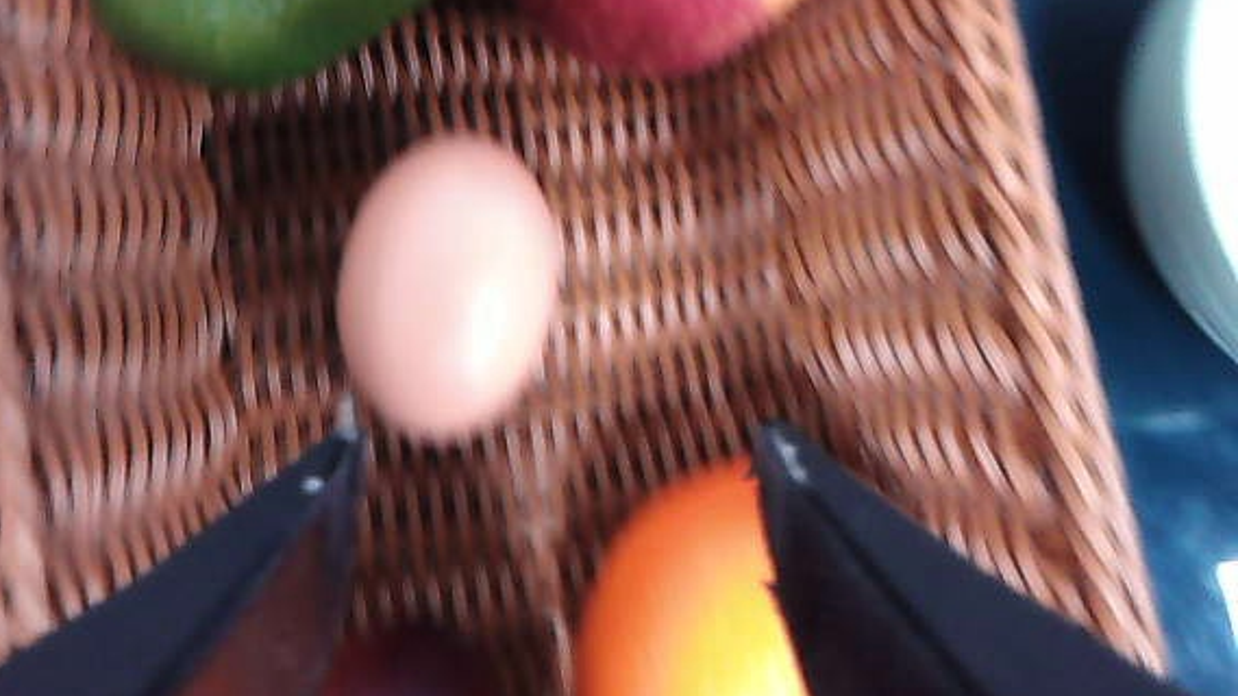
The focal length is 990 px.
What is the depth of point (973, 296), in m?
0.19
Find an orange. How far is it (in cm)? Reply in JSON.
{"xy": [684, 653], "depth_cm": 16.8}
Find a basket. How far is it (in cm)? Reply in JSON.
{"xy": [814, 238], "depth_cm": 22.6}
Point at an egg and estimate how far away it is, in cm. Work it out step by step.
Pixel: (451, 251)
Edge pixels: (410, 437), (484, 139)
Size in pixels = √((484 − 410)² + (437 − 139)²) = 307 px
True size ≈ 6.1 cm
Distance from the camera = focal length × true size / size in pixels = 990 × 6.1 / 307 = 19.7 cm
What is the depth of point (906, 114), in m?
0.20
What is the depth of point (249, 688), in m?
0.09
